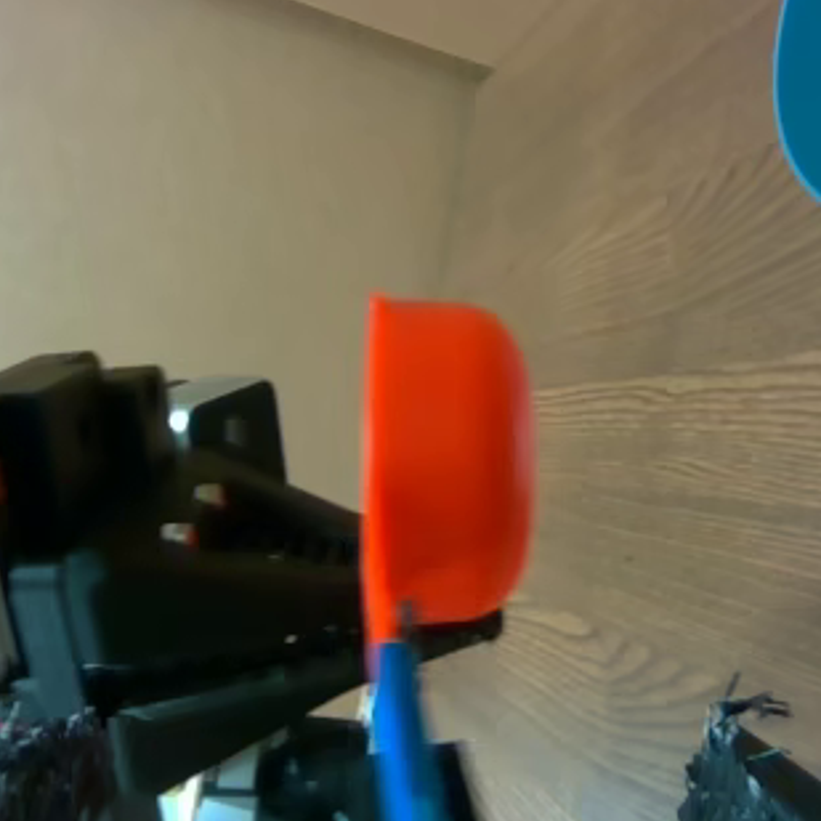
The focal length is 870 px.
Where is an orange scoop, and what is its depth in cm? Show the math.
Pixel: (450, 447)
Edges: (444, 622), (452, 303)
Size in the image = √((452 − 444)² + (622 − 303)²) = 319 px
True size ≈ 5.6 cm
Distance from the camera = focal length × true size ÷ size in the image = 870 × 5.6 ÷ 319 = 15.3 cm
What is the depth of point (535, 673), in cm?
61.5
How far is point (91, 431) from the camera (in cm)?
17.1
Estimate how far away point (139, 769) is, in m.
0.153
